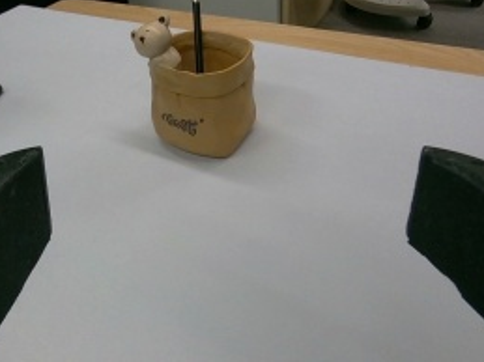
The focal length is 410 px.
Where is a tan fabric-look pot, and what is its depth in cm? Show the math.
Pixel: (202, 103)
Endpoints: (152, 94), (251, 94)
Apparent span = 251 − 152 = 99 px
Physical span ≈ 7.4 cm
Distance = focal length × physical span ÷ apparent span = 410 × 7.4 ÷ 99 = 30.6 cm
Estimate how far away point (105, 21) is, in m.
0.583
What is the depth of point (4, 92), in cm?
45.1
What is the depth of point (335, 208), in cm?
26.6
